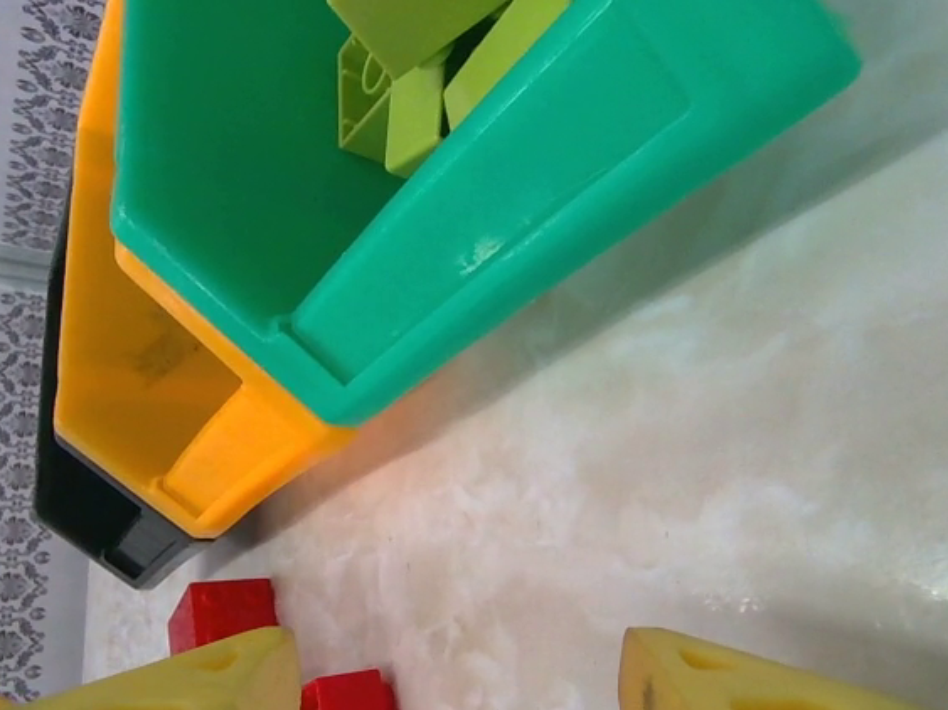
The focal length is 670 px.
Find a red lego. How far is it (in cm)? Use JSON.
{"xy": [218, 609], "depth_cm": 25.1}
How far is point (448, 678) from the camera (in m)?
0.166
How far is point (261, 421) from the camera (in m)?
0.176
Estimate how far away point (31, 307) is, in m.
0.776
